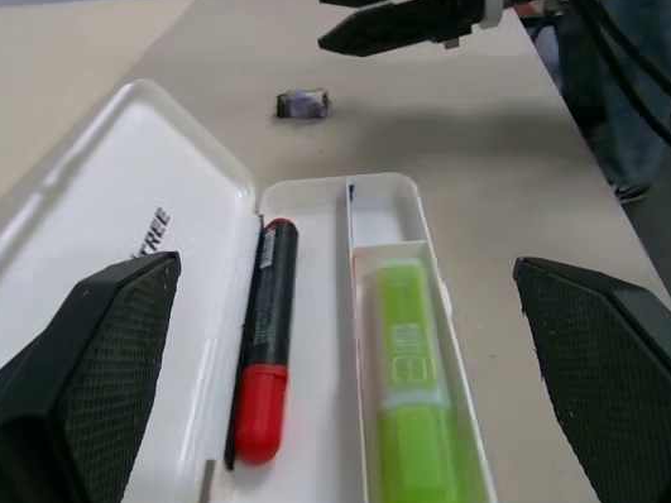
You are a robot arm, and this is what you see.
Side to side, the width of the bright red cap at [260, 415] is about 1.5 centimeters.
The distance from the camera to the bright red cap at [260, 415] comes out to 17.2 centimeters.
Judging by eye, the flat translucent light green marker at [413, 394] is 17.2 centimeters from the camera.
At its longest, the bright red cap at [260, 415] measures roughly 3.4 centimeters.
